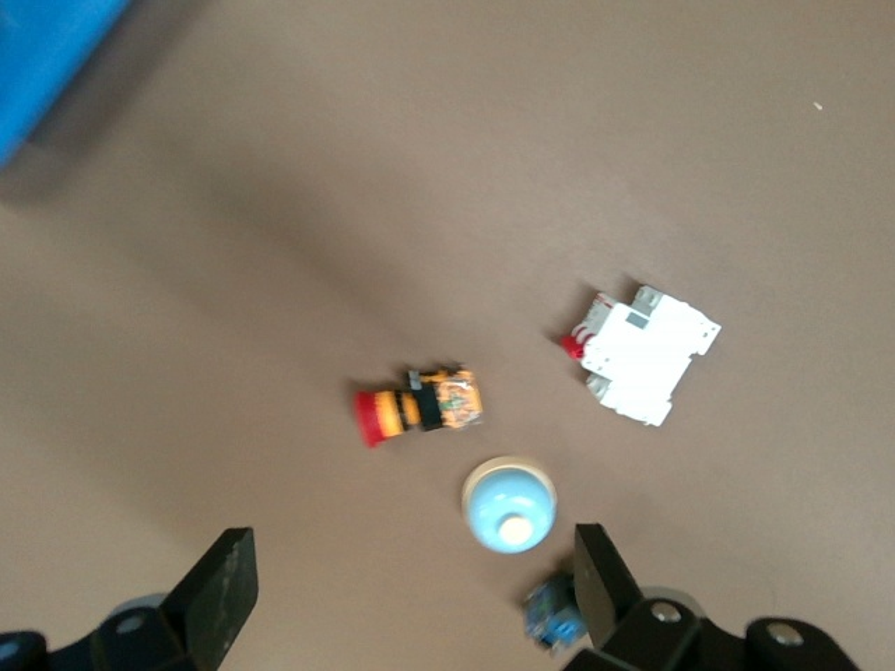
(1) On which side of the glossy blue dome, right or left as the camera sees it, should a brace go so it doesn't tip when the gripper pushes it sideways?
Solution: right
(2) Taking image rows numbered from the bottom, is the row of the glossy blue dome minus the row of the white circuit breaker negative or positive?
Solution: negative
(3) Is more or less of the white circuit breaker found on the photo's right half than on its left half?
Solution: more
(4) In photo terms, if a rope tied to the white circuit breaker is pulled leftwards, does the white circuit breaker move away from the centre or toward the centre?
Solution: toward the centre
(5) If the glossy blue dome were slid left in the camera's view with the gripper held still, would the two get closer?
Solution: yes
